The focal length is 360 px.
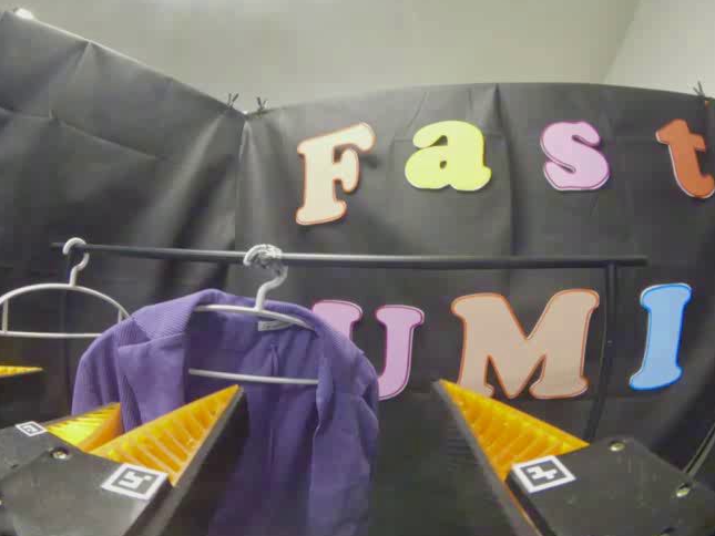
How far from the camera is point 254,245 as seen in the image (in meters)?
1.039

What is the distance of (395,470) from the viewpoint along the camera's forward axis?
2.474 feet

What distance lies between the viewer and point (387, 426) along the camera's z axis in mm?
800

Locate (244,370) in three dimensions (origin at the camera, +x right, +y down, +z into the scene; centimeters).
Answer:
(-13.7, 14.6, 40.3)

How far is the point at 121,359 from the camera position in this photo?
29.4 centimetres

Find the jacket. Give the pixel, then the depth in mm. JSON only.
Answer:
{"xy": [288, 411], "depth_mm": 418}

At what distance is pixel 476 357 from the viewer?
0.756 meters

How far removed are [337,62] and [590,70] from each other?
1.064 metres

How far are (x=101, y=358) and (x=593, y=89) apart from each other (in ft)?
4.536

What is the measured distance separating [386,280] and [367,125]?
0.571 meters

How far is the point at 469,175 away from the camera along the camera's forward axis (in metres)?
0.882

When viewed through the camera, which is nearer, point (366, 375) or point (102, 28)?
point (366, 375)

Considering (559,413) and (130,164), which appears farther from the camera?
(130,164)

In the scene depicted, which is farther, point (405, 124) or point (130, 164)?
point (405, 124)

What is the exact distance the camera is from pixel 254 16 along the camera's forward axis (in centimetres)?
128.3

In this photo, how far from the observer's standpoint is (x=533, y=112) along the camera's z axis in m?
0.865

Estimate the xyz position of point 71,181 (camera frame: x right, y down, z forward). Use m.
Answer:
(-0.663, -0.216, 0.596)

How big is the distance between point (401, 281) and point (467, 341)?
235 mm
